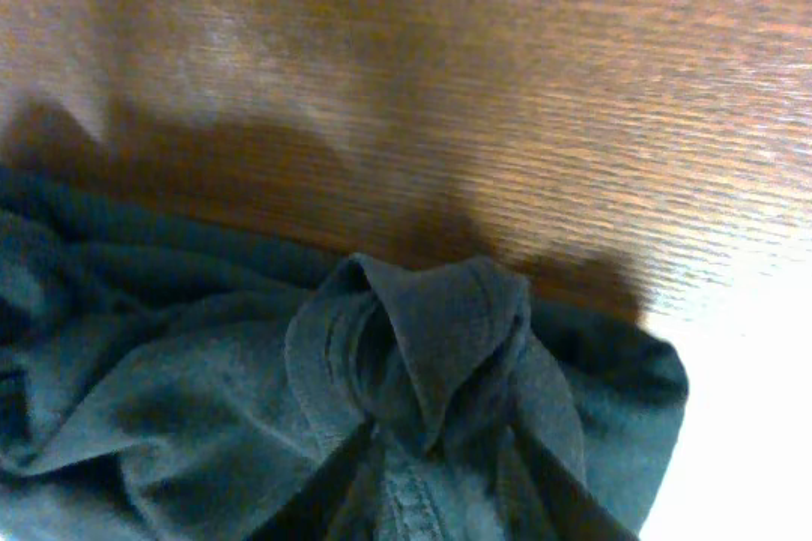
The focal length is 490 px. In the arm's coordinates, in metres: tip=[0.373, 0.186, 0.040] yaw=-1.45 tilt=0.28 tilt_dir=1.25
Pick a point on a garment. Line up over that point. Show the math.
Garment: pixel (414, 338)
Spot straight below the gripper: (439, 447)
Gap right in the picture ≈ -0.005 m
Gap up in the picture ≈ 0.023 m
Picture right, in the arm's axes = (cos(yaw), sin(yaw)) = (cos(-1.45), sin(-1.45)) = (0.121, -0.993)
Picture up, in the arm's axes = (-sin(yaw), cos(yaw)) = (0.993, 0.121)
Move = gap right * picture right + gap up * picture up = -0.005 * (0.121, -0.993) + 0.023 * (0.993, 0.121) = (0.022, 0.008) m
Goal = tip + move = (0.373, 0.186) + (0.022, 0.008) = (0.395, 0.194) m
Length of the move = sqrt(0.022^2 + 0.008^2) = 0.023 m
Lined up before moving (within 0.02 m)? 0.023 >= 0.02, so no
